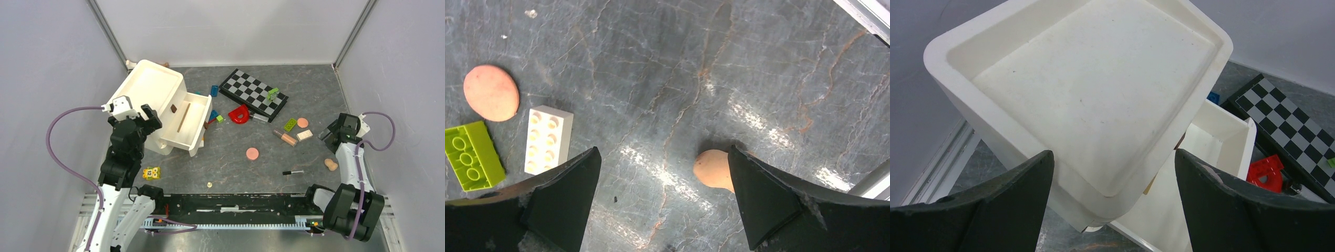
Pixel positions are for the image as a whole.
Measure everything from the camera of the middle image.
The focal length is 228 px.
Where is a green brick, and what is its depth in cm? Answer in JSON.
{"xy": [472, 155], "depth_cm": 21.3}
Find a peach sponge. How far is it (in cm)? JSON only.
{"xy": [713, 168], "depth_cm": 18.9}
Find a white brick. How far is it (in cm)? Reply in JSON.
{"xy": [548, 139], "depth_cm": 19.9}
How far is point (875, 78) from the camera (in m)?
0.18
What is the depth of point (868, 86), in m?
0.18
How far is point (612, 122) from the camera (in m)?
0.21
